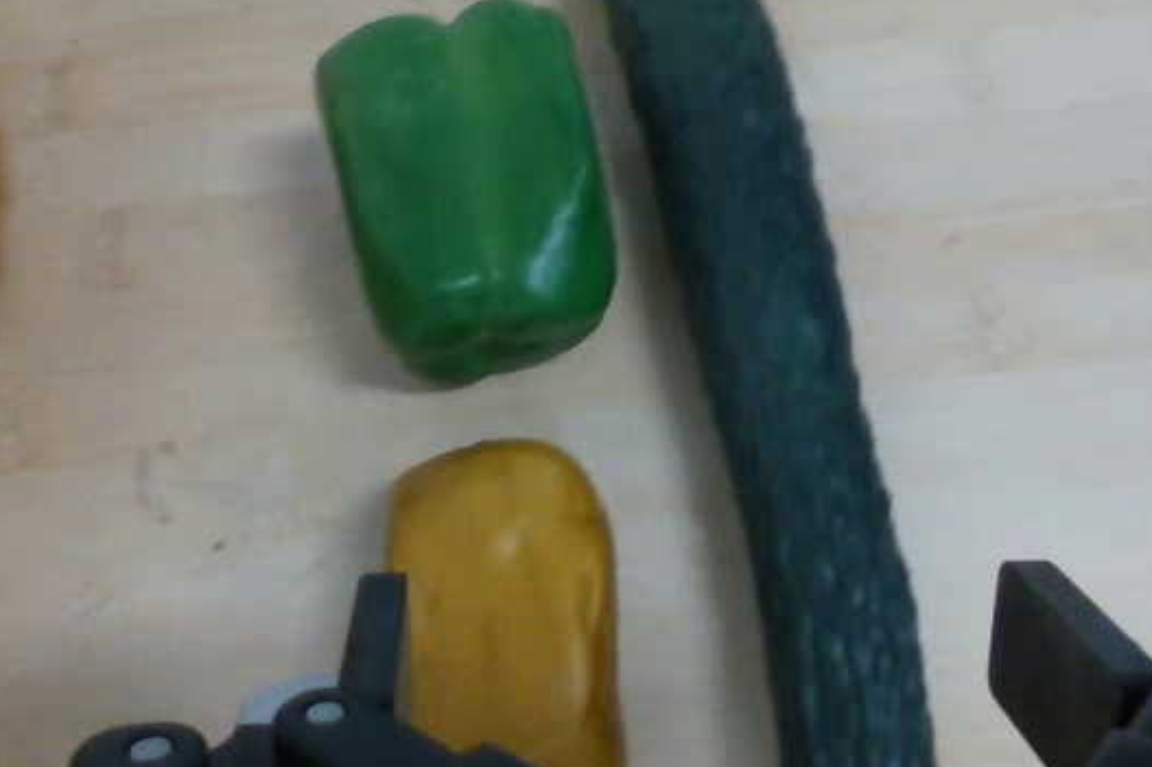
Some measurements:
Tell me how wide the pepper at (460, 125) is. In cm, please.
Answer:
roughly 5.6 centimeters
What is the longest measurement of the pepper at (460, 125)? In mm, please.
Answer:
roughly 82 millimeters
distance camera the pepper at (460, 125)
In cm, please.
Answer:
roughly 28.9 centimeters
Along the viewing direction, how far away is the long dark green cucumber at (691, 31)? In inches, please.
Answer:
roughly 12.8 inches
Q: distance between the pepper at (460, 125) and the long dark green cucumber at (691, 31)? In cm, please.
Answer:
roughly 7.4 centimeters
